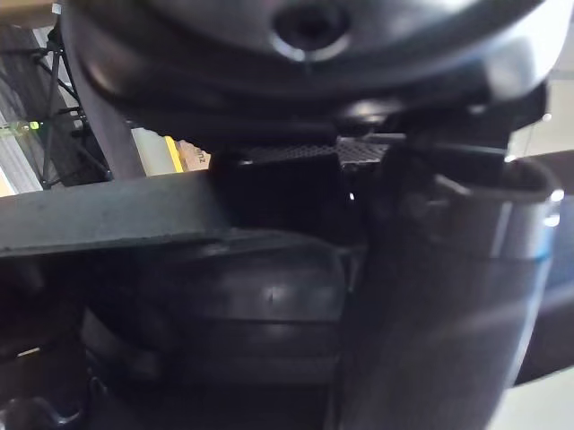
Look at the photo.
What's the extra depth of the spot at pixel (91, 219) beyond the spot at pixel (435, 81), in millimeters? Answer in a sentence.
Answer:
The spot at pixel (91, 219) is 26mm farther back.
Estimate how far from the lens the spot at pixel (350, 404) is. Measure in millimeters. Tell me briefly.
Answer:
About 65mm.
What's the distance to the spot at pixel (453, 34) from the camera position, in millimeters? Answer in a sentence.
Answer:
It's roughly 36mm from the lens.
